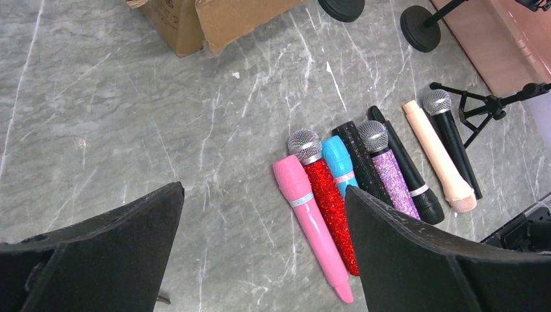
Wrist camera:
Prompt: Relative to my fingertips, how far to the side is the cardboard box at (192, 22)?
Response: 3.9in left

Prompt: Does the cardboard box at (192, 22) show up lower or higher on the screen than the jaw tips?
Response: higher

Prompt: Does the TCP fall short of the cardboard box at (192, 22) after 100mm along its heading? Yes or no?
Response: yes

